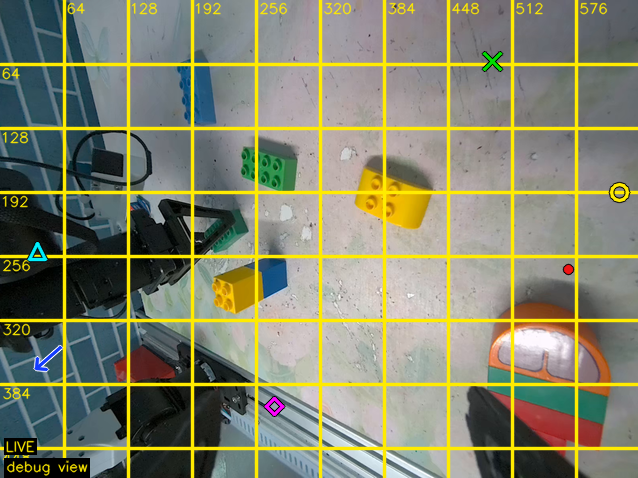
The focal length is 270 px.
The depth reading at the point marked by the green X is 6.9 inches.
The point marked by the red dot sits 6.7 inches from the camera.
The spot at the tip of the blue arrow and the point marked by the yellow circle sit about 36.5 inches from each other.
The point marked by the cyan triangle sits 8.9 inches from the camera.
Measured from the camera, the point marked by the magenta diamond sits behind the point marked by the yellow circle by 10.5 inches.
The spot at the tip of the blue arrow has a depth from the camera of 23.5 inches.
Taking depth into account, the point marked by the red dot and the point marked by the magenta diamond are 16.1 inches apart.
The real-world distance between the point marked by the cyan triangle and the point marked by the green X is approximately 14.2 inches.
